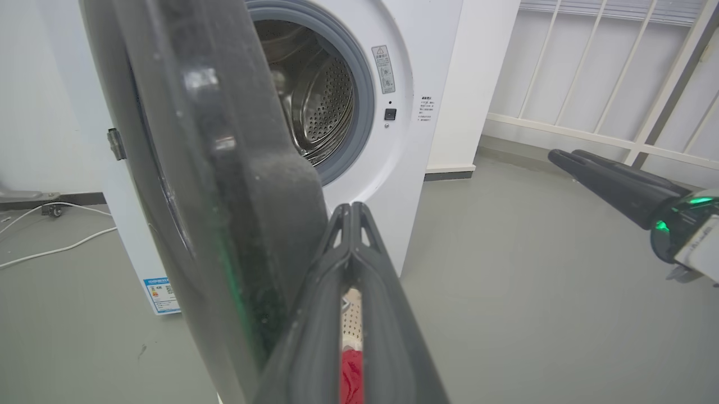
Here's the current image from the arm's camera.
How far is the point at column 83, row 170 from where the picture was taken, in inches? 37.0
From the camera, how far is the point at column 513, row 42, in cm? 155.7
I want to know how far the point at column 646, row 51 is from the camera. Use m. 1.264
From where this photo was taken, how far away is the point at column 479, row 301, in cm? 75.6
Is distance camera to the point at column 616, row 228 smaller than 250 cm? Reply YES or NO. YES
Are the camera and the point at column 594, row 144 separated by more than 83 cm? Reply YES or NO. YES
